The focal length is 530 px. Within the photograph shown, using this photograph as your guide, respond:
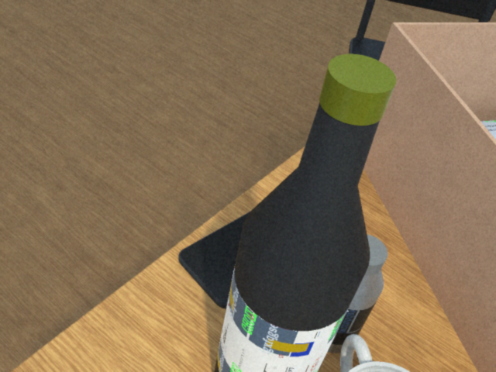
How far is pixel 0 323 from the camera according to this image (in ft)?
4.74

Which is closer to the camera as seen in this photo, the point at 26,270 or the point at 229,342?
the point at 229,342

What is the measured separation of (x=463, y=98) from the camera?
26.16 inches

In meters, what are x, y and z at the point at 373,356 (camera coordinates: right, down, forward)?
(0.112, 0.151, 0.471)

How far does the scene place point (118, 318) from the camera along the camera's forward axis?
46.3cm

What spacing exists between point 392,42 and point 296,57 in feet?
7.00

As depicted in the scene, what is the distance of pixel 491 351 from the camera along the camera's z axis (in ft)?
1.49

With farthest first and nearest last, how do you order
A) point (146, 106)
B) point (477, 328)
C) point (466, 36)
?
point (146, 106), point (466, 36), point (477, 328)

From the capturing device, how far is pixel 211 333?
465 millimetres

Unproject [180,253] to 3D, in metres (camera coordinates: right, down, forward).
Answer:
(-0.066, 0.065, 0.513)

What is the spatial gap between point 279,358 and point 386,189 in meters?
0.32

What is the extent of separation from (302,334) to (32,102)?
206.2 centimetres

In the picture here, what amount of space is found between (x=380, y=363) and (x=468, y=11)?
5.524 feet

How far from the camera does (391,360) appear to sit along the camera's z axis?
18.51 inches

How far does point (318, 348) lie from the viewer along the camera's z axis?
1.086 ft

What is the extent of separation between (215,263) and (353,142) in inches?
11.70

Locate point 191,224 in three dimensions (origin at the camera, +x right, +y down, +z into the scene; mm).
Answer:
(-189, 129, 1785)

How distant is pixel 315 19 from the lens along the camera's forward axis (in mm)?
2954

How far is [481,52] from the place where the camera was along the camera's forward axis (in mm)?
617

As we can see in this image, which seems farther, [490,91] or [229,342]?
[490,91]

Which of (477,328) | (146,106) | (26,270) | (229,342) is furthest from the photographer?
(146,106)

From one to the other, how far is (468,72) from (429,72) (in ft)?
0.52

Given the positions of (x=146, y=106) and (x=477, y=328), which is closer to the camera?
(x=477, y=328)
